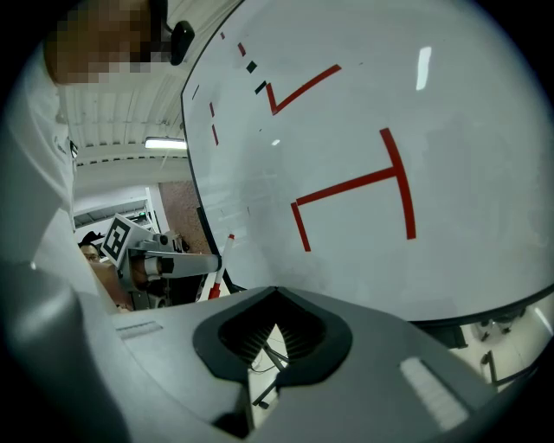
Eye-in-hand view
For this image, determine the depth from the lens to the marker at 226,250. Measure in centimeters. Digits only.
17.5
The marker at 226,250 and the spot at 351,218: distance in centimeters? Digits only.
17.1
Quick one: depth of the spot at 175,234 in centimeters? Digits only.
470.0
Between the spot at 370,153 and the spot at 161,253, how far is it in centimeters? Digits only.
27.9
